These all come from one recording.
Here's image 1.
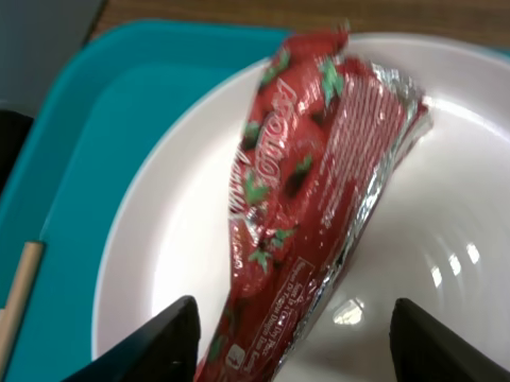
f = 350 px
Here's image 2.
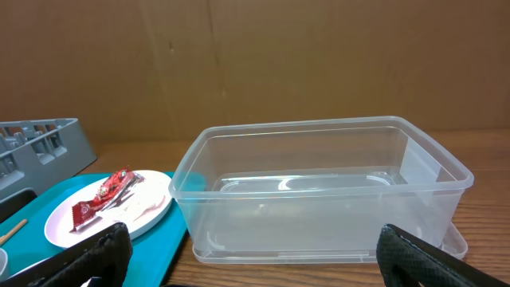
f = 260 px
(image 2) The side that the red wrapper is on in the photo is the left.
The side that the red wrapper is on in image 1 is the right.
